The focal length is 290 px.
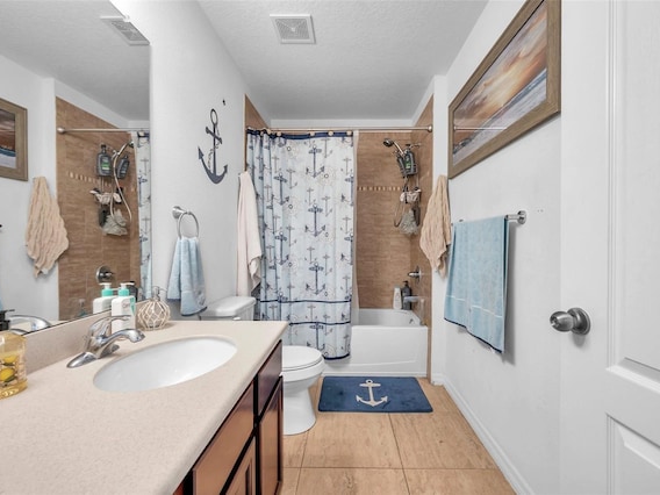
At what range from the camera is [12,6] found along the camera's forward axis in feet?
2.55

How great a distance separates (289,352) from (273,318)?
54 cm

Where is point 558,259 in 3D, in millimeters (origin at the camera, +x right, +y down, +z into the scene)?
(860, 46, 1046)

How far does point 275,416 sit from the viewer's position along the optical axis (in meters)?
1.19

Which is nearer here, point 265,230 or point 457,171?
point 457,171

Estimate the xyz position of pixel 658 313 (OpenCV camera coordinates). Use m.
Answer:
(0.59, 0.12, 0.49)

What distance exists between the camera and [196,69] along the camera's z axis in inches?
66.3

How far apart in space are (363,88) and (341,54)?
20.0 inches

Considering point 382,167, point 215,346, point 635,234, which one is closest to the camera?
point 635,234

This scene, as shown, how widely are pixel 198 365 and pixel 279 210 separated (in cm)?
160

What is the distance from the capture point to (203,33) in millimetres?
1757

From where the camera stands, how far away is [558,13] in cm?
102

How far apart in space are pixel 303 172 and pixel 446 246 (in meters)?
1.32

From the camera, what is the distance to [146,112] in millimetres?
1248

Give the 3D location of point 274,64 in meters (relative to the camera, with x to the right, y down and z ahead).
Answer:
(-0.41, -1.39, 2.22)

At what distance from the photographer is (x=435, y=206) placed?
2.19 metres

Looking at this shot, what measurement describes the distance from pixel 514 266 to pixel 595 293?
0.79m

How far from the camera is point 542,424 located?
1.14 metres

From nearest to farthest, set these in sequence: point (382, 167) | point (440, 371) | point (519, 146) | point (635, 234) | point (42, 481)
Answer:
point (42, 481)
point (635, 234)
point (519, 146)
point (440, 371)
point (382, 167)

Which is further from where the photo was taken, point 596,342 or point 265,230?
point 265,230

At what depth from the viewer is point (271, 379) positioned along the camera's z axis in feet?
3.66

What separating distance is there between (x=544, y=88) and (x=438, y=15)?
3.25 feet

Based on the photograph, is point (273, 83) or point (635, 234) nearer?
point (635, 234)
